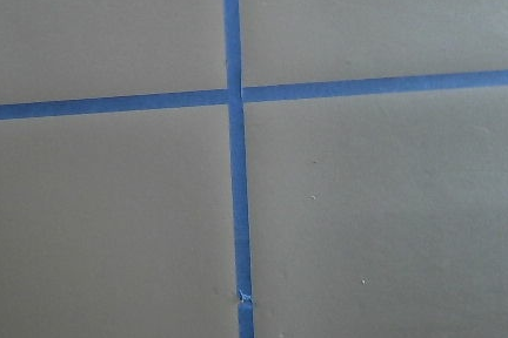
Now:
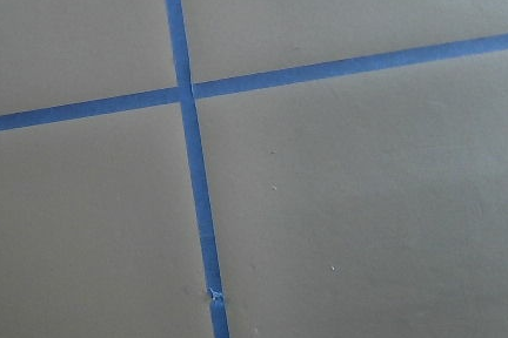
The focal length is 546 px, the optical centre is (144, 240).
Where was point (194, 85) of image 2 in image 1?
[244, 88]
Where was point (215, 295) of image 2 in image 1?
[244, 297]
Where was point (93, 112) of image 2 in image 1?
[141, 106]
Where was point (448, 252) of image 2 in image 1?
[478, 277]
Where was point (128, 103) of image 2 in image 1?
[177, 101]
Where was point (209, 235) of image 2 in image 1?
[244, 238]
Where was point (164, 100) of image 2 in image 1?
[212, 101]
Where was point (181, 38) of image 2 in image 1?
[235, 41]
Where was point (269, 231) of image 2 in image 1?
[304, 240]
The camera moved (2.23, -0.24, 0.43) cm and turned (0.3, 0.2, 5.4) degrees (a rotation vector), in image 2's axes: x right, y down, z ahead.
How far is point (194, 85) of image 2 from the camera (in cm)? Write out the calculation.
Same point in image 1: (244, 88)
Lens distortion: small
With the camera's turn undone = (244, 88) rotated by (-0.3, -0.2, -5.4) degrees = (227, 83)
Disparity in x = 227 - 194 = 33 px
Pixels from centre = 227 - 144 = 83 px
Depth = (focal length * move right - pixels from centre * move ahead) / disparity = (546 * 2.23 - 83 * 0.43) / 33 = (1217.58 - 35.69) / 33 = 1181.89 / 33 = 35.8 cm
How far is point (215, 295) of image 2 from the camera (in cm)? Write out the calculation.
Same point in image 1: (244, 297)
Lens distortion: small
With the camera's turn undone = (244, 297) rotated by (-0.3, -0.2, -5.4) degrees = (247, 290)
Disparity in x = 247 - 215 = 32 px
Pixels from centre = 247 - 144 = 103 px
Depth = (focal length * move right - pixels from centre * move ahead) / disparity = (546 * 2.23 - 103 * 0.43) / 32 = (1217.58 - 44.29) / 32 = 1173.29 / 32 = 36.7 cm
